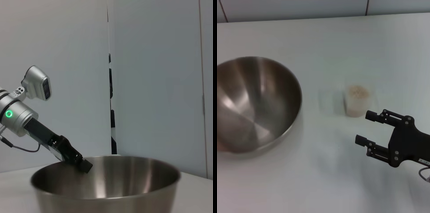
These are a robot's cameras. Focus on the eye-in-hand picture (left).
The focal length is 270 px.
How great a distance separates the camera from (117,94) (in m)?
0.977

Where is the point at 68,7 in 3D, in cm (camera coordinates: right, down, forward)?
(-12.5, -32.6, 88.9)

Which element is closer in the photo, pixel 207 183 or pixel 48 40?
pixel 207 183

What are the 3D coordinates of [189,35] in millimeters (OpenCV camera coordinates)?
(209, -178, 688)

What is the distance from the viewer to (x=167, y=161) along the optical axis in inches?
31.19

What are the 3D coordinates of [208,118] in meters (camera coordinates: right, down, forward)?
(0.245, 0.028, 0.662)

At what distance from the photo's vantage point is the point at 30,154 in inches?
32.89

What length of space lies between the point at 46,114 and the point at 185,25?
0.485m

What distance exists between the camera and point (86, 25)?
3.043 feet

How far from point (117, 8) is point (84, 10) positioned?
0.378 ft

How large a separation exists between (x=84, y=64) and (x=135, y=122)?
26.4cm

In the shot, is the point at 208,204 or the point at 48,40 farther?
the point at 48,40

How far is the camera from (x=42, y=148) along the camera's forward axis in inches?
33.73

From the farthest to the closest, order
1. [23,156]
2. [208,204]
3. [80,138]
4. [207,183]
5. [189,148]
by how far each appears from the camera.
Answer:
[80,138] → [23,156] → [189,148] → [207,183] → [208,204]

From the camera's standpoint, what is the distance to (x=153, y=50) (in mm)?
803

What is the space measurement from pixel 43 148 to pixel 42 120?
0.291 feet

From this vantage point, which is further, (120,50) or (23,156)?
(120,50)

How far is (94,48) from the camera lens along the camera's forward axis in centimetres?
94.8

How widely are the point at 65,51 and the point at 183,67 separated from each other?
0.389 metres

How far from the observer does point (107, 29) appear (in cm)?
97.5

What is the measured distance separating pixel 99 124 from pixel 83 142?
0.288ft

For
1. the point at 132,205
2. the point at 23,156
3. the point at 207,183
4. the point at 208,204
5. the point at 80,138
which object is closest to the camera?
the point at 132,205

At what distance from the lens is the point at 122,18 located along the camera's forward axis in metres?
0.918
